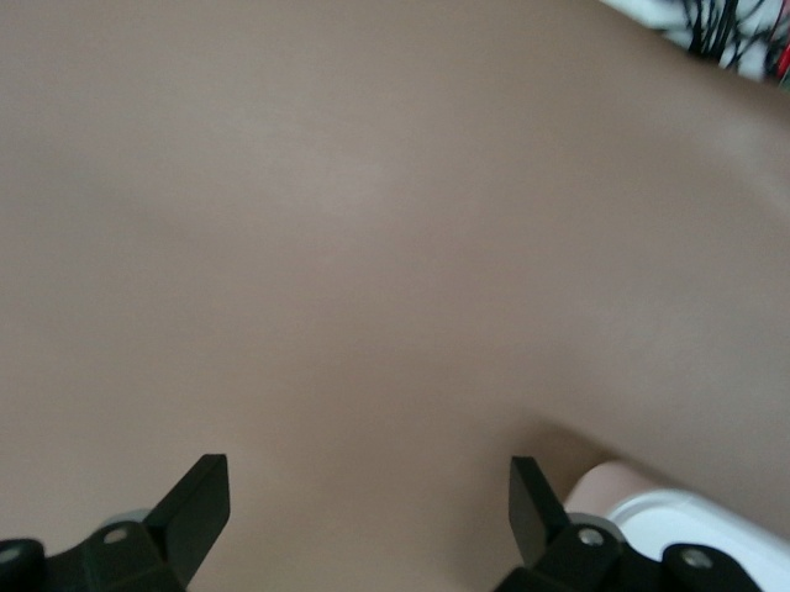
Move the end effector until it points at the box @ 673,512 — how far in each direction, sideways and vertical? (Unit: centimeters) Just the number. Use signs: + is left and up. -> [-26.1, -15.5]
